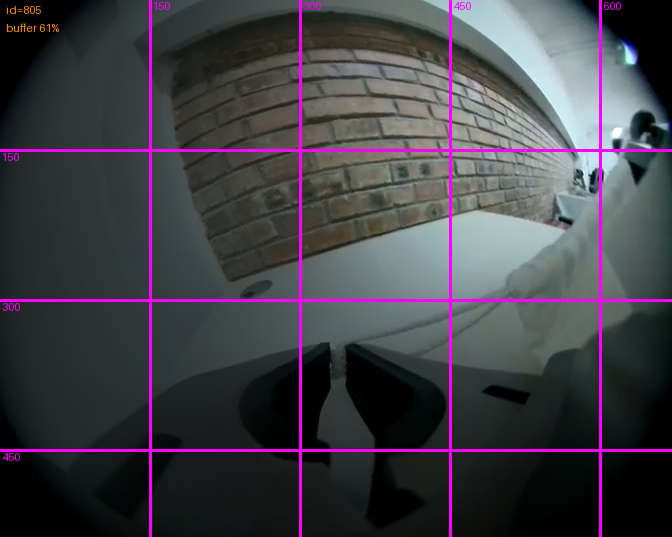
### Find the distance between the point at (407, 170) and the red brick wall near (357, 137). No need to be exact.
Approximately 156 millimetres.

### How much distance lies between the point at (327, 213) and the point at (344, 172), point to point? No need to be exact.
Approximately 105 millimetres.

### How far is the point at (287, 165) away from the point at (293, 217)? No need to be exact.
Approximately 119 millimetres.

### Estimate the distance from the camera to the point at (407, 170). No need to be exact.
Approximately 363 millimetres.

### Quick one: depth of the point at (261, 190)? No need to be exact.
Approximately 315 millimetres.

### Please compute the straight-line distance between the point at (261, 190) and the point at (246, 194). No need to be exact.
Approximately 37 millimetres.

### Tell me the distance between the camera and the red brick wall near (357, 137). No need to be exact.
Approximately 314 millimetres.

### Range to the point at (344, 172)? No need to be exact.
Approximately 338 millimetres.

